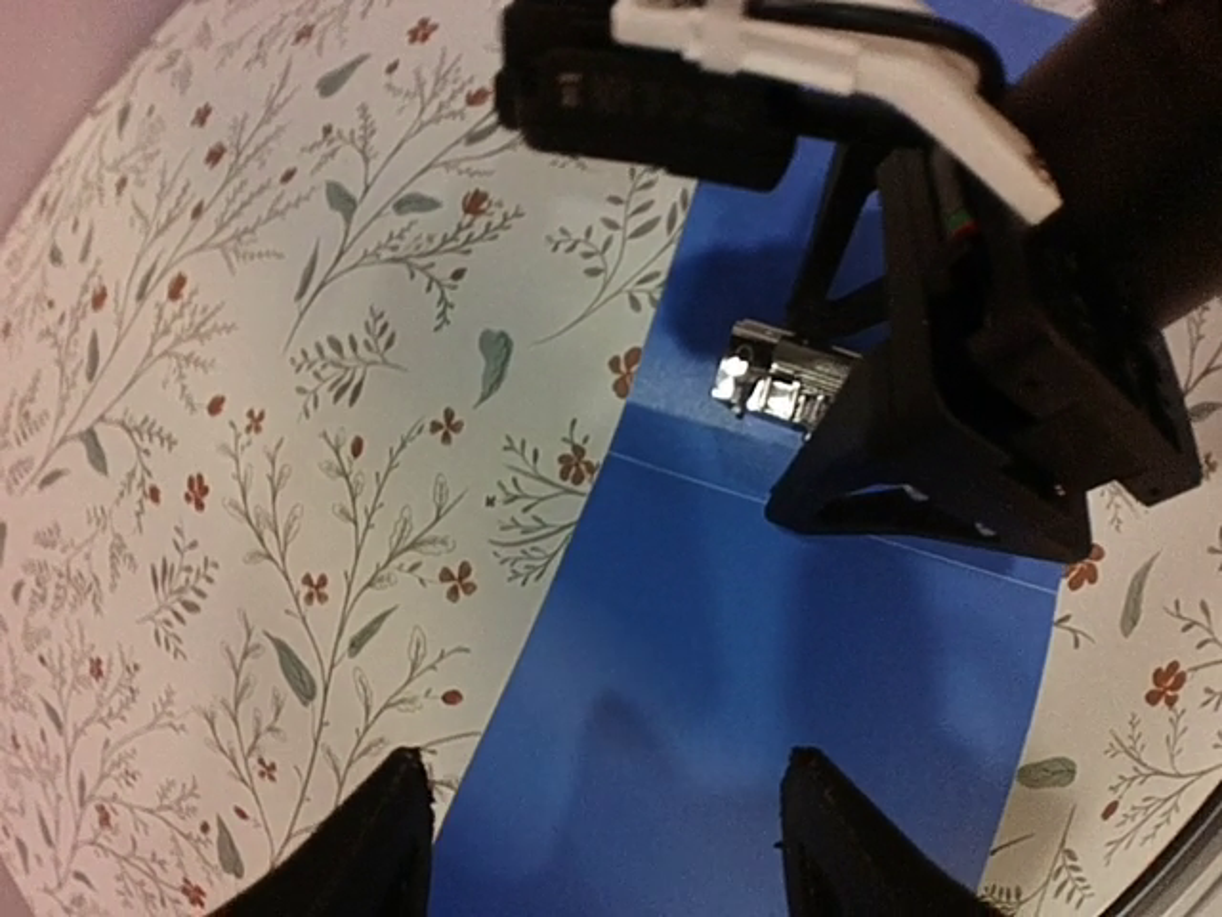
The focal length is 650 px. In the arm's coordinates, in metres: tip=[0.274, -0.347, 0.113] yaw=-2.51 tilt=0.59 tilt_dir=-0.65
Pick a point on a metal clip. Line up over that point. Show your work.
Metal clip: at (774, 377)
Spot straight below the gripper: (671, 660)
Offset right in the image ~ 0.033 m
Offset up in the image ~ 0.089 m
Image right, in the arm's axes = (cos(yaw), sin(yaw)) = (cos(-2.51), sin(-2.51)) = (-0.807, -0.590)
Image up, in the arm's axes = (-sin(yaw), cos(yaw)) = (0.590, -0.807)
Move = offset right * image right + offset up * image up = 0.033 * (-0.807, -0.590) + 0.089 * (0.590, -0.807) = (0.026, -0.091) m
Target = tip + move = (0.274, -0.347) + (0.026, -0.091) = (0.300, -0.438) m
Length of the move = sqrt(0.026**2 + (-0.091)**2) = 0.095 m
Already lined up (within 0.02 m)? 0.095 >= 0.02, so no
